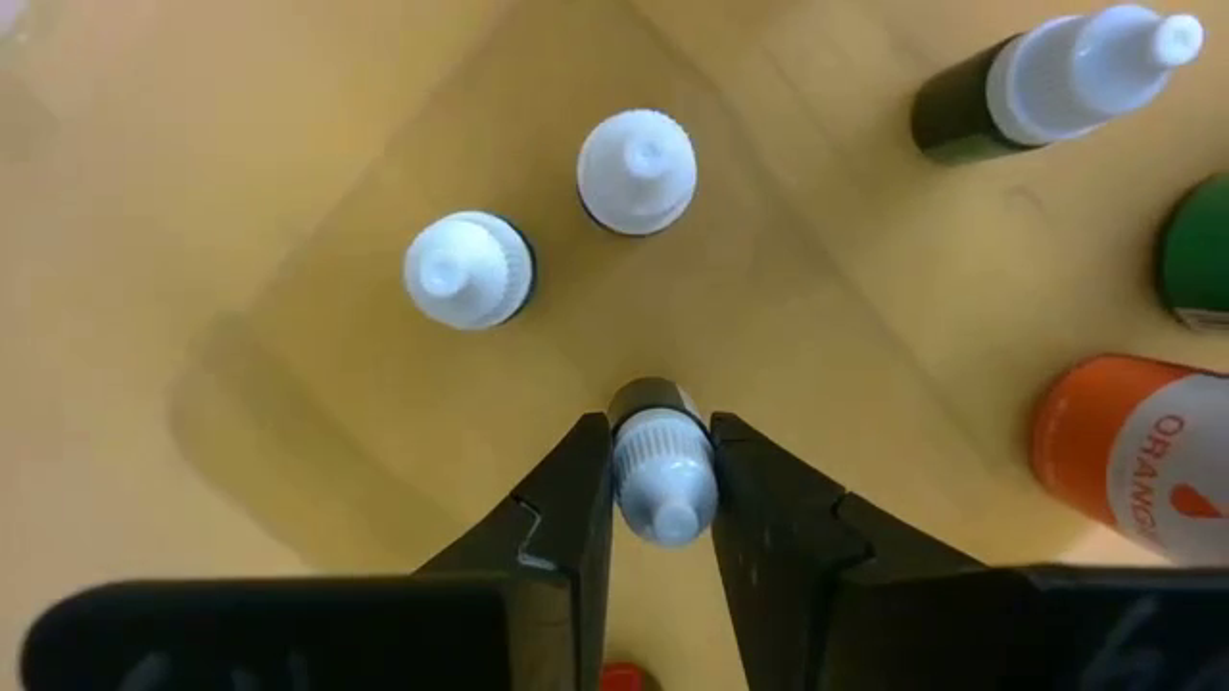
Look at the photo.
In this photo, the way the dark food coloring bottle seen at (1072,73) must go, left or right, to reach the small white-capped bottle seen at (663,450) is left.
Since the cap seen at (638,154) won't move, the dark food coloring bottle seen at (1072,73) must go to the left in the image to meet it.
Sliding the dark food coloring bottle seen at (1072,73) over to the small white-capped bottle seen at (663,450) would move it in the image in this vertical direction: down.
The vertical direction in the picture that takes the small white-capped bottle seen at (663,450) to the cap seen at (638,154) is up.
